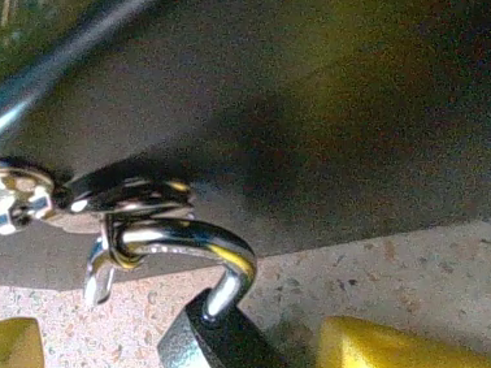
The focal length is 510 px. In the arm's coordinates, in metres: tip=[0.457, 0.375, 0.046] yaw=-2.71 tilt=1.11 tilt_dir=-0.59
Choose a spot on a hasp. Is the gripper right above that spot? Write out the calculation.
Hasp: at (14, 200)
Going straight down, the gripper lands at: (200, 343)
Error right in the picture ≈ 0.013 m, after correcting for the viewing angle (in raw pixels, the point is left of the landing spot)
Error up in the picture ≈ 0.015 m
Picture right, in the arm's axes = (cos(yaw), sin(yaw)) = (cos(-2.71), sin(-2.71)) = (-0.908, -0.418)
Picture up, in the arm's axes = (-sin(yaw), cos(yaw)) = (0.418, -0.908)
Move = error right * picture right + error up * picture up = 0.013 * (-0.908, -0.418) + 0.015 * (0.418, -0.908) = (-0.006, -0.019) m
New position = tip + move = (0.457, 0.375) + (-0.006, -0.019) = (0.451, 0.356) m
Length of the move = sqrt((-0.006)^2 + (-0.019)^2) = 0.01992 m
Lined up (within 0.02 m)? 0.01992 < 0.02, so yes
